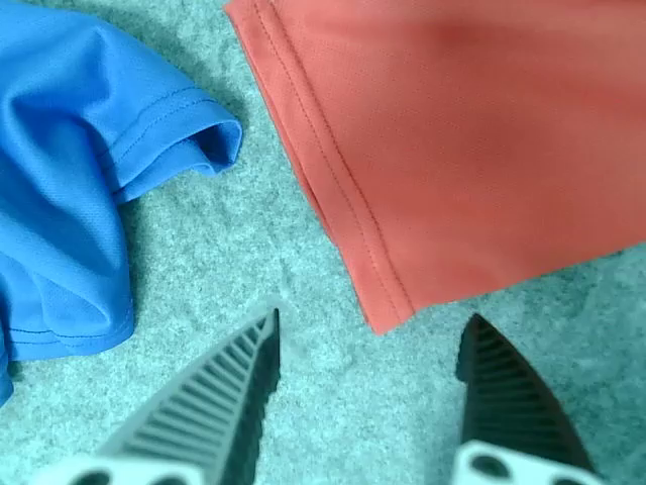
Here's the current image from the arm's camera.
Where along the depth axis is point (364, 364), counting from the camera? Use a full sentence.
The range from the camera to point (364, 364) is 0.205 meters.
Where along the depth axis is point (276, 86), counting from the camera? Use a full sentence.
The range from the camera to point (276, 86) is 0.195 meters.
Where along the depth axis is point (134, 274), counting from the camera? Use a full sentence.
The range from the camera to point (134, 274) is 0.215 meters.
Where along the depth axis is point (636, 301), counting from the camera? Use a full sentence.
The range from the camera to point (636, 301) is 0.193 meters.
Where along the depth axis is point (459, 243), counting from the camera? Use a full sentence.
The range from the camera to point (459, 243) is 0.195 meters.
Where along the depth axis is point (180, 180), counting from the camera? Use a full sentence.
The range from the camera to point (180, 180) is 0.206 meters.
